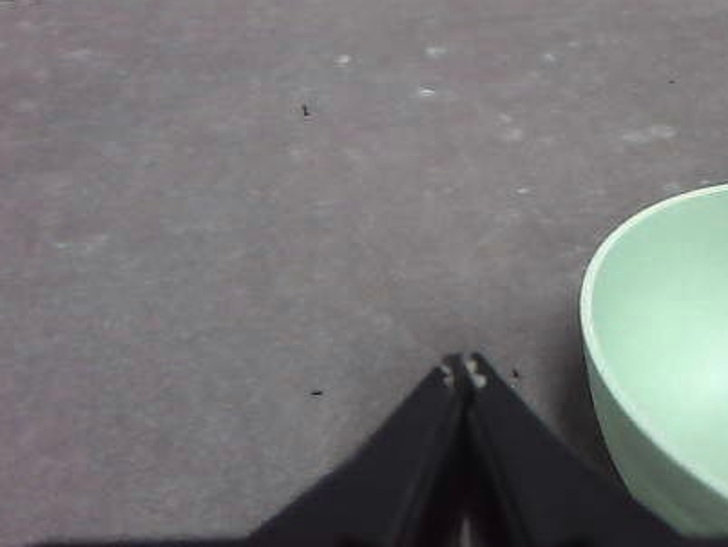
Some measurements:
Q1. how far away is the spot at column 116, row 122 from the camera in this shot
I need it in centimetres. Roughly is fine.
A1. About 52 cm from the camera.

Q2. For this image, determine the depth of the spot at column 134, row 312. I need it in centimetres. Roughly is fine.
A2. About 36 cm.

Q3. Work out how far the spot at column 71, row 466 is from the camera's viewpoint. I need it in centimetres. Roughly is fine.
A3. Looks like 29 cm.

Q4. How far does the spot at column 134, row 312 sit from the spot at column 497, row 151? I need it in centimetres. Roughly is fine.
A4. About 21 cm, straight-line.

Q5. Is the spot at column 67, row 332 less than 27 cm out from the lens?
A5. No.

